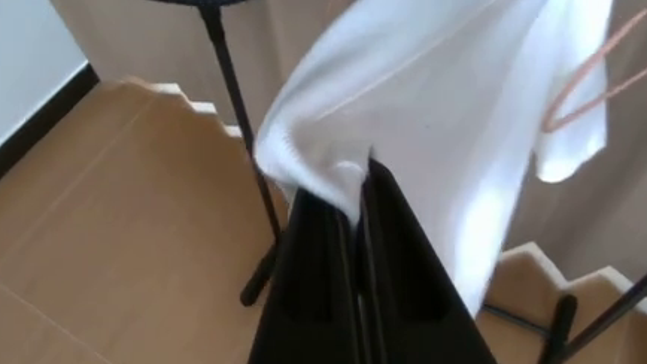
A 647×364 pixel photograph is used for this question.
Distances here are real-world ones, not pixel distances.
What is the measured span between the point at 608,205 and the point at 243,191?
1.032 metres

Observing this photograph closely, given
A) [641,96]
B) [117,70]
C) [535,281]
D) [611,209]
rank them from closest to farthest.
[641,96], [611,209], [535,281], [117,70]

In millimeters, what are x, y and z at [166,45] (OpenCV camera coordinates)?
(-508, -442, 1571)

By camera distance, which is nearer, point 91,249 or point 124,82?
point 91,249

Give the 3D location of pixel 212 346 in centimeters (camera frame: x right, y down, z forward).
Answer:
(-29.6, 44.3, 129.0)

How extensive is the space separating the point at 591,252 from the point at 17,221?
5.612 ft

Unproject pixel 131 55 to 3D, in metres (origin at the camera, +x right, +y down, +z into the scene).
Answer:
(-0.688, -0.454, 1.741)

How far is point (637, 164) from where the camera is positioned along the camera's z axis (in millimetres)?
907

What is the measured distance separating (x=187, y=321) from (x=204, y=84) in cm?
79.1

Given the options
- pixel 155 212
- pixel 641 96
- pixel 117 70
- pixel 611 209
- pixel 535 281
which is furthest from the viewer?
pixel 117 70

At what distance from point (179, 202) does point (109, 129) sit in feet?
1.591

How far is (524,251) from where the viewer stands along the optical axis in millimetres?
1364

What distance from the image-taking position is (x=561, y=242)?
123.3 centimetres

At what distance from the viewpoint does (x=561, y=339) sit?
1204mm

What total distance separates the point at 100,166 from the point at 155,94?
14.88 inches

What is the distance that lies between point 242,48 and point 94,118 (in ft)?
2.879

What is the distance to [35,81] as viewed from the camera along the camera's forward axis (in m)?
1.745

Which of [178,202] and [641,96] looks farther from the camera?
[178,202]

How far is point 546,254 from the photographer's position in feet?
4.329

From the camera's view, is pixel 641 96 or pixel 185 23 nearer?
pixel 641 96

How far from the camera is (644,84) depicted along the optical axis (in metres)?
0.805

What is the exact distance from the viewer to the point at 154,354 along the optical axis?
1.283 meters

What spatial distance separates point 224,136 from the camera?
5.753 ft
